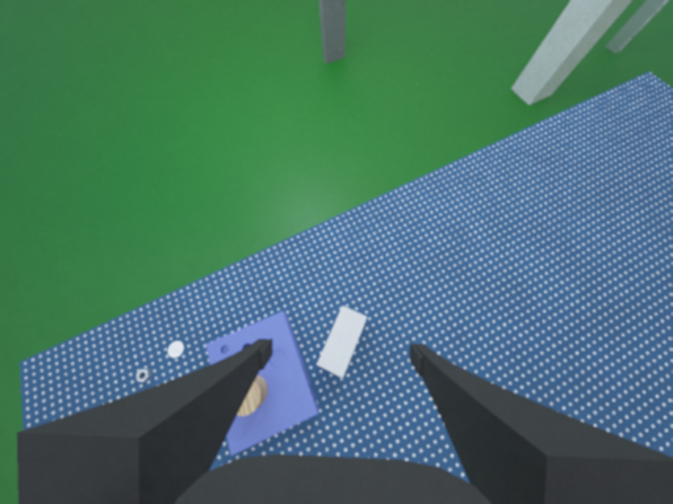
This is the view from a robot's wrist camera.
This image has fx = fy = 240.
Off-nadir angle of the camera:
19°
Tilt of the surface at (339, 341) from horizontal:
0°
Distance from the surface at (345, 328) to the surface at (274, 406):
12.0 centimetres
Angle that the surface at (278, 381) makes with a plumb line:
90°
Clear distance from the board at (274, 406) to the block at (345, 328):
2.1 centimetres
